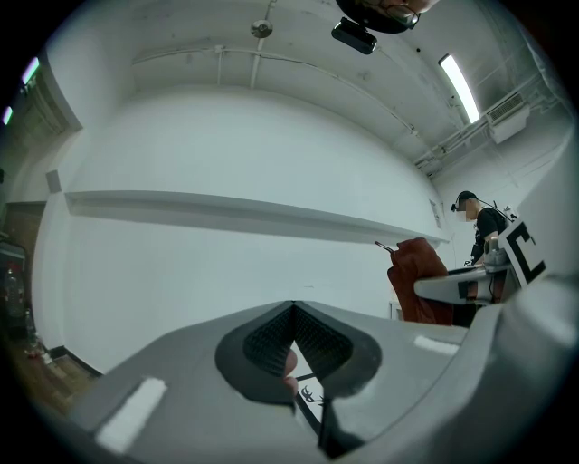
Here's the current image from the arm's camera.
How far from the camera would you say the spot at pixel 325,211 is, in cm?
85.2 cm or so.
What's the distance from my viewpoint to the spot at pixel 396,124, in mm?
It's roughly 1398 mm from the lens.
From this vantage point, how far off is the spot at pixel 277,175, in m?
It's about 0.815 m away.
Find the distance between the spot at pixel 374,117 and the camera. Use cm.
Looks like 138.1 cm.
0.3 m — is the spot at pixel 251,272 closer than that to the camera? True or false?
False.
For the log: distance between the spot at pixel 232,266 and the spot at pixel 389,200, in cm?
I get 148.8 cm.
